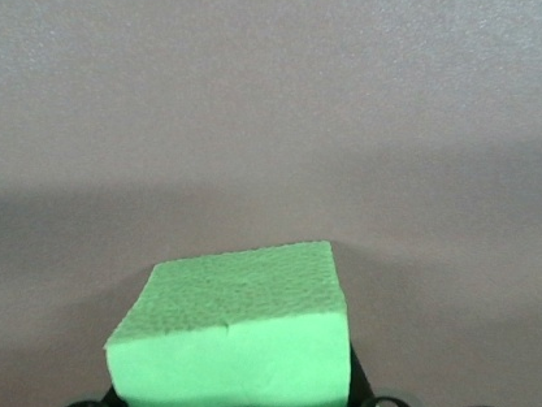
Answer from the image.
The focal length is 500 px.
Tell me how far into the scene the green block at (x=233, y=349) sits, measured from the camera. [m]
0.122 metres

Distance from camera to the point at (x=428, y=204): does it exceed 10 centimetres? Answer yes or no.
Yes

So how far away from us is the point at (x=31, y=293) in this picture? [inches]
7.1 inches

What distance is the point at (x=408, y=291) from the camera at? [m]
0.178 metres

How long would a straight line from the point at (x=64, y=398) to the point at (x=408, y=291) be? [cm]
13.0 centimetres

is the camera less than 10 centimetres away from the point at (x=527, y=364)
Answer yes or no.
No

